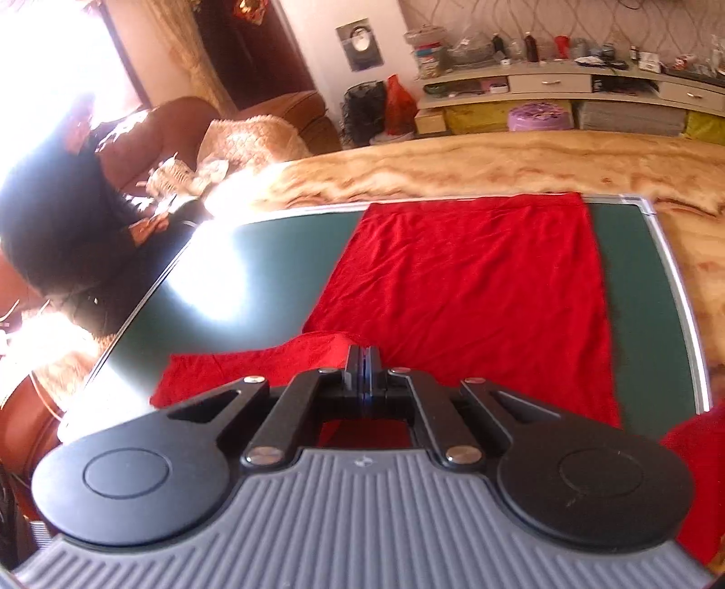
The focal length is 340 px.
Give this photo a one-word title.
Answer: Laundry
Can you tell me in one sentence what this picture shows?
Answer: A black and grey gripper is held over a dark green table with red cloth spread on it, while a person in dark clothes sits on the left and a cluttered shelf stands at the back.
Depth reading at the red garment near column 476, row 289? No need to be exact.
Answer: 37 centimeters
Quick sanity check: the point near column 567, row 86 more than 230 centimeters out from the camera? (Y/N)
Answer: N
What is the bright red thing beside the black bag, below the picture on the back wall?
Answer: It looks like a red plastic bag.
